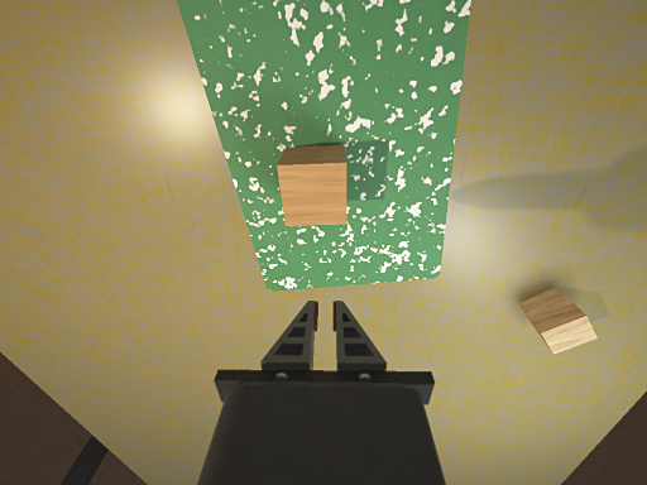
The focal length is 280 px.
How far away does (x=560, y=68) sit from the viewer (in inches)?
9.34

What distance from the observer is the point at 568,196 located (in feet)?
0.97

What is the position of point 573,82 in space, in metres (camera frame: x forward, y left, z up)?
(0.242, -0.213, 0.136)

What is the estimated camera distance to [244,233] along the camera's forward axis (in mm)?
333

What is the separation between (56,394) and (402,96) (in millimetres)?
769

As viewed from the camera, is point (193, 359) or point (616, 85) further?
point (193, 359)

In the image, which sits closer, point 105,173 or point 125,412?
point 105,173

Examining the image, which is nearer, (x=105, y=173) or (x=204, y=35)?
(x=204, y=35)

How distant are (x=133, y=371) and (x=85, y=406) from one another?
0.18 metres

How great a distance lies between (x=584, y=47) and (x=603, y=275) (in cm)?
27.0

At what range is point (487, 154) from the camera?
0.28 meters

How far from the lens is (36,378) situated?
0.51 meters

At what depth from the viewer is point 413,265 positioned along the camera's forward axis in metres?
0.35

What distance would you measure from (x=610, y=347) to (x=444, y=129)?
439 mm

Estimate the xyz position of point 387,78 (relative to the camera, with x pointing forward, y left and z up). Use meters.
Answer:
(0.244, -0.055, 0.141)

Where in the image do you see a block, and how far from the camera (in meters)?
(314, 185), 0.239 meters

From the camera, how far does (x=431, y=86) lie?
0.809ft

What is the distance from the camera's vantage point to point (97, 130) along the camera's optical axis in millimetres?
275
